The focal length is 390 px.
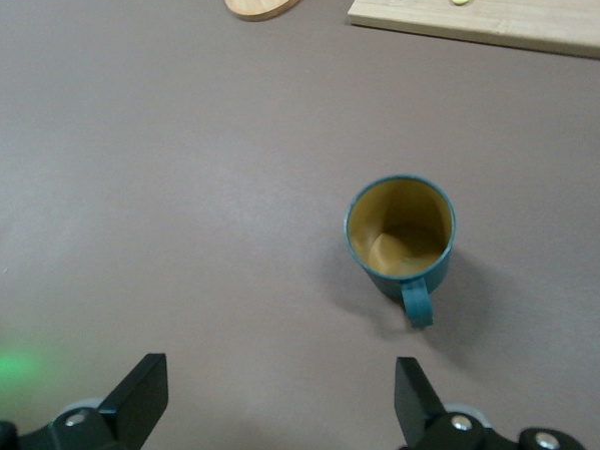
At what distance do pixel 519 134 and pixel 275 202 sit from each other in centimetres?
26.2

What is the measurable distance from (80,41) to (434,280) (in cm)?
72.8

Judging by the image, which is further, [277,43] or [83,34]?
[83,34]

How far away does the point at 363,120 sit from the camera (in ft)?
1.466

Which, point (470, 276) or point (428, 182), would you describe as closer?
point (428, 182)

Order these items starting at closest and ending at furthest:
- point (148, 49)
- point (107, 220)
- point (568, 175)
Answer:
point (568, 175)
point (107, 220)
point (148, 49)

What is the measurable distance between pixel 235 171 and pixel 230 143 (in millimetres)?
44

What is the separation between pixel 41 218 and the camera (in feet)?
1.834

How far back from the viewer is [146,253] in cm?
47.6

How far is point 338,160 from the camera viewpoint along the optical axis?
0.438m

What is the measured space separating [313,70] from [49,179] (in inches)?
16.61

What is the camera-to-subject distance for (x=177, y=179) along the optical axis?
50.3cm

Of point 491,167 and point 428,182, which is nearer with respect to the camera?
point 428,182

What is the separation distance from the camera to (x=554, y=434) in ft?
0.308

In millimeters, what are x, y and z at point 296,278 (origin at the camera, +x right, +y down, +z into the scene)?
(-3, 55, 402)

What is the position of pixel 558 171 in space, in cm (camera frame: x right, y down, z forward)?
(24.3, -5.0, 35.8)

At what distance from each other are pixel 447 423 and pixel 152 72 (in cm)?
63.1

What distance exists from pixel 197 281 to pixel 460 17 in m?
0.421

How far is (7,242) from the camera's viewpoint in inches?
22.23

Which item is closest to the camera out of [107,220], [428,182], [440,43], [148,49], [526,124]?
[428,182]

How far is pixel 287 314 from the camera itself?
39.1 cm

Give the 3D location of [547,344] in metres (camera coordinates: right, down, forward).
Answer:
(0.203, 0.098, 0.312)

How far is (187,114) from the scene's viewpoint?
54.2 centimetres
